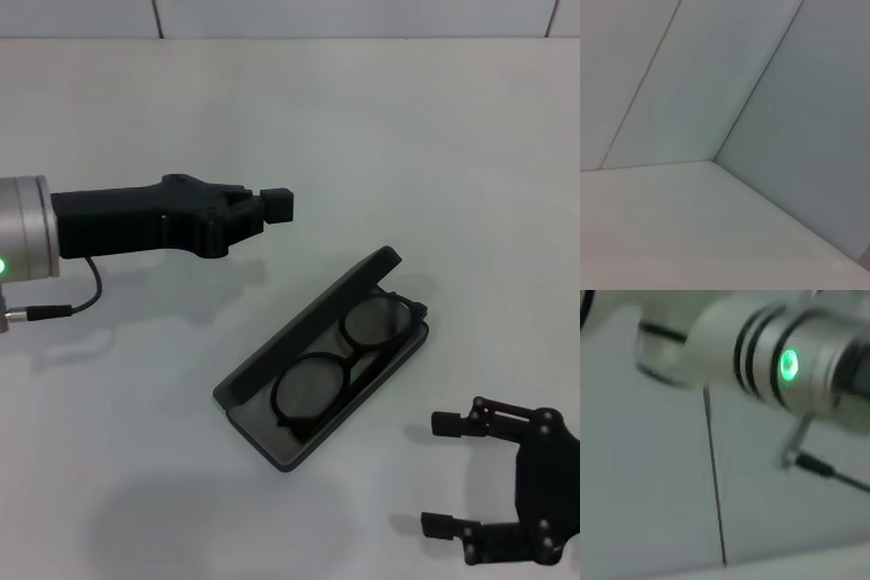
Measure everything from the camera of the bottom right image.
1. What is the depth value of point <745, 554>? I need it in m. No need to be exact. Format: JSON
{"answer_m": 0.83}
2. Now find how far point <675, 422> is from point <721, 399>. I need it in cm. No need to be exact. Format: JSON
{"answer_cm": 5}
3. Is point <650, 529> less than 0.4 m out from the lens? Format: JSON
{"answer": false}
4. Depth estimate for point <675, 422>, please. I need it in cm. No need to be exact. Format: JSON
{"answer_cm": 79}
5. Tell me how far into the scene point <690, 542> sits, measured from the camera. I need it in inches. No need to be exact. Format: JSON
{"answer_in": 32}
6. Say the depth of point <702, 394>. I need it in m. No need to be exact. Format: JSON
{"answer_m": 0.79}
